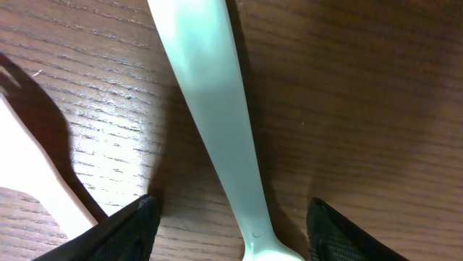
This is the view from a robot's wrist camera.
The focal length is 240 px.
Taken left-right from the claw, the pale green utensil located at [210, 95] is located 0.006m to the left.
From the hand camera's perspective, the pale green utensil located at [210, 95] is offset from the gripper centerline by 0.049m up.
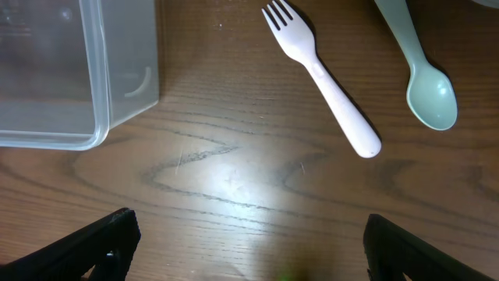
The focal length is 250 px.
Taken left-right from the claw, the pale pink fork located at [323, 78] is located 0.064m to the right.
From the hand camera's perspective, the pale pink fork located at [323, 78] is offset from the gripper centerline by 0.029m up.
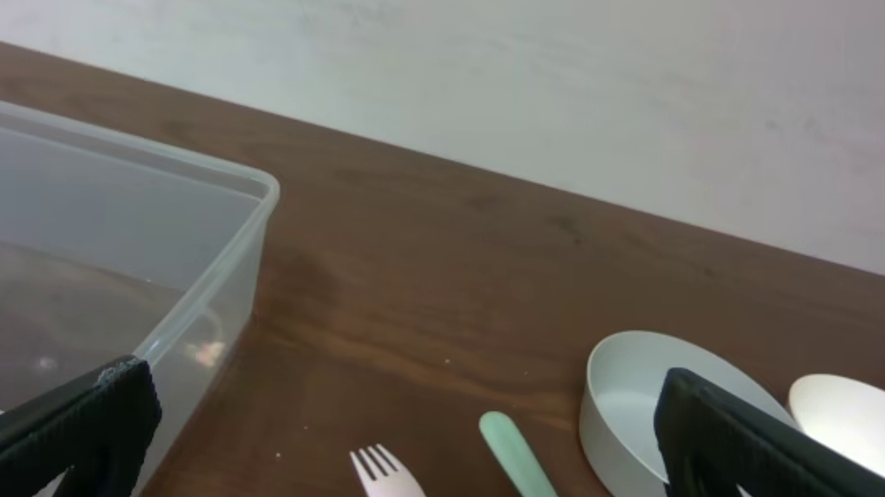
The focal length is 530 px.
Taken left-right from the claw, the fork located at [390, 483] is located 0.004m to the left.
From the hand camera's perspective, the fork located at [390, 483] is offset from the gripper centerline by 0.154m down.
